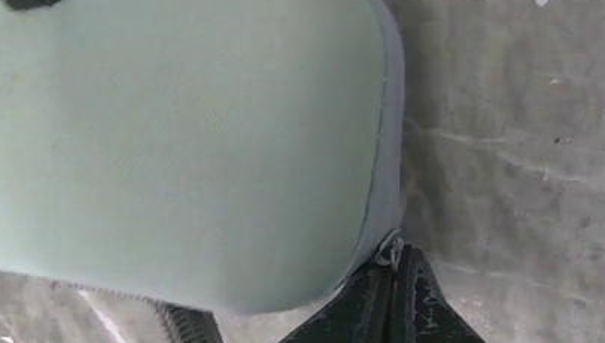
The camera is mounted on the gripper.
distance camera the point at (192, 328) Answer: about 17 cm
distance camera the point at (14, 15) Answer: about 12 cm
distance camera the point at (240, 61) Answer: about 11 cm
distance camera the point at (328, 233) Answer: about 11 cm
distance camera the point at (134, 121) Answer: about 11 cm
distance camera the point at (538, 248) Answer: about 15 cm
